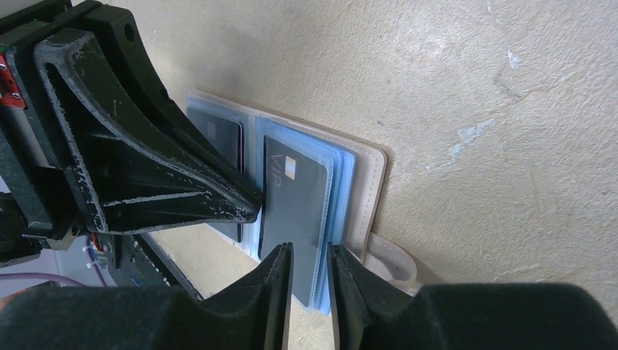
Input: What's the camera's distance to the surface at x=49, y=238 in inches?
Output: approx. 5.6in
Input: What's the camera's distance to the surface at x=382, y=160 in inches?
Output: approx. 5.4in
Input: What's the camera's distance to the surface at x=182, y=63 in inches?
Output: approx. 8.9in
